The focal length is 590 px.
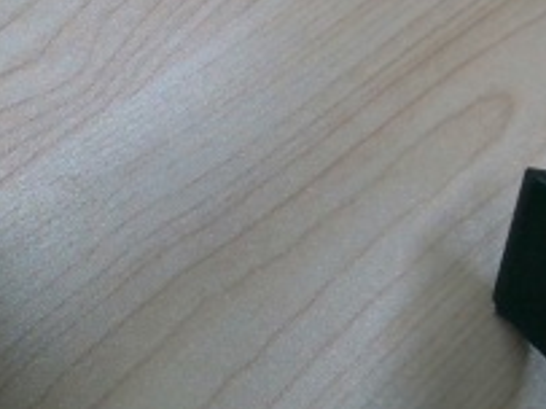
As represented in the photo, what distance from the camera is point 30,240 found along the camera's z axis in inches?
3.67

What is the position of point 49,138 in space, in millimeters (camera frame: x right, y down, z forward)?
(-40, -12, 101)

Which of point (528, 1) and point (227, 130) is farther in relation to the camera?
point (528, 1)

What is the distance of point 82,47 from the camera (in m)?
0.109

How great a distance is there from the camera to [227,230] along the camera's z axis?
100 mm

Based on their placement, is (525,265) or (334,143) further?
(334,143)

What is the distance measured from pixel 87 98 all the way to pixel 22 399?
0.054 metres

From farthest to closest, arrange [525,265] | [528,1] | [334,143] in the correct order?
[528,1]
[334,143]
[525,265]

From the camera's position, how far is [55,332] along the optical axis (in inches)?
3.48

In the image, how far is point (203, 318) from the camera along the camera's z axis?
9.3cm

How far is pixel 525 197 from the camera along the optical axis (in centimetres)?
8.7

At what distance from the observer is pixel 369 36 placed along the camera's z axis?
0.120 metres

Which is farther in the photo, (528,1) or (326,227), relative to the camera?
(528,1)

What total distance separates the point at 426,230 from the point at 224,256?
0.116 ft

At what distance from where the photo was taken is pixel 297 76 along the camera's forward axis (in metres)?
0.114

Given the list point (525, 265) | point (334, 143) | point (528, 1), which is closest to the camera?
point (525, 265)

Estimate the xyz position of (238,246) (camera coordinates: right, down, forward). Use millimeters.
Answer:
(-6, 7, 99)

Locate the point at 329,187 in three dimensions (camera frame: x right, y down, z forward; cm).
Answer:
(0.9, -0.3, 10.6)

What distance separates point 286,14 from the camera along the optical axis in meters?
0.119

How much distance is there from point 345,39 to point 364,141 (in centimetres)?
2.3

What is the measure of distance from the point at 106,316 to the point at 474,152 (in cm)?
7.2

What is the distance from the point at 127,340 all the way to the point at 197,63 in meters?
0.054

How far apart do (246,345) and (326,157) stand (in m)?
0.037
